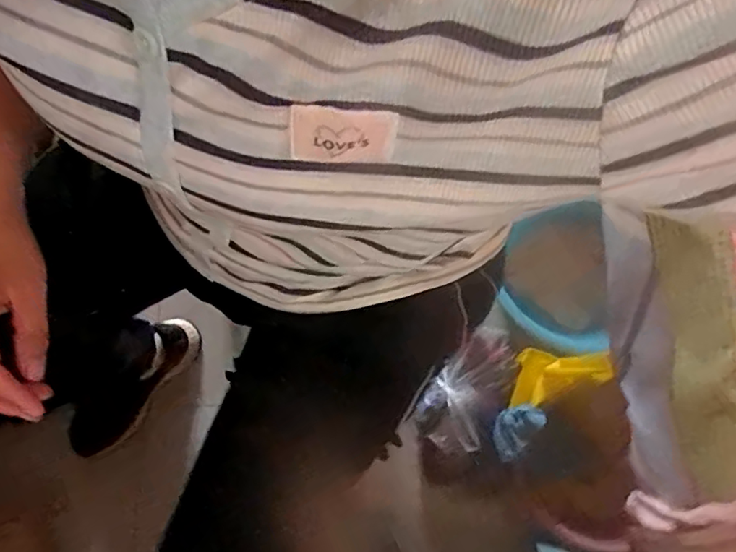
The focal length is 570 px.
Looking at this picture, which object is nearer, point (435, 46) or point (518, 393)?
point (435, 46)

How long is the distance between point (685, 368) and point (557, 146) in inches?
15.42

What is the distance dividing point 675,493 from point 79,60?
1.999ft

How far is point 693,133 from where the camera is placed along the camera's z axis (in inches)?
8.21

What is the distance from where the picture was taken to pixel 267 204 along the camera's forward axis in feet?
0.89

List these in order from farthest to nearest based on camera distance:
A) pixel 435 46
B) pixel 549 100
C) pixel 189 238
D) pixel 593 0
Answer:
pixel 189 238
pixel 549 100
pixel 435 46
pixel 593 0

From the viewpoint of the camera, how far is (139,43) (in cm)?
22.6

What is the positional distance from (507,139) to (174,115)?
0.460ft

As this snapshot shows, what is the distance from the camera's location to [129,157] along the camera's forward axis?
0.883 feet

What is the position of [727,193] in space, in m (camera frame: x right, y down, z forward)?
(0.146, -0.033, 0.231)

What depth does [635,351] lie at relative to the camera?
24.63 inches

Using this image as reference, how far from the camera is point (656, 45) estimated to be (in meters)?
0.19

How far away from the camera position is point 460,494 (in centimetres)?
85.1

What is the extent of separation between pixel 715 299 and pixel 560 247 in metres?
0.52

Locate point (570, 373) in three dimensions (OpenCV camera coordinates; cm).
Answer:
(28.7, 13.9, 81.0)

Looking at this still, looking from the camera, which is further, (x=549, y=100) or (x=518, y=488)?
(x=518, y=488)

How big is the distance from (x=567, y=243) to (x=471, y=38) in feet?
2.92

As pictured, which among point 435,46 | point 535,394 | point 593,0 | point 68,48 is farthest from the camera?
point 535,394

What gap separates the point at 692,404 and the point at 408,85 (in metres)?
0.45

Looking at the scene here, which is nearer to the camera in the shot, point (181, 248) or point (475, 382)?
point (181, 248)

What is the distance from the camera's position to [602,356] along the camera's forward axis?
81.1cm

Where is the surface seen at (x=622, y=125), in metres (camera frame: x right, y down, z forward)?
(0.096, -0.057, 0.214)

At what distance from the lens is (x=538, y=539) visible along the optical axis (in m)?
0.79
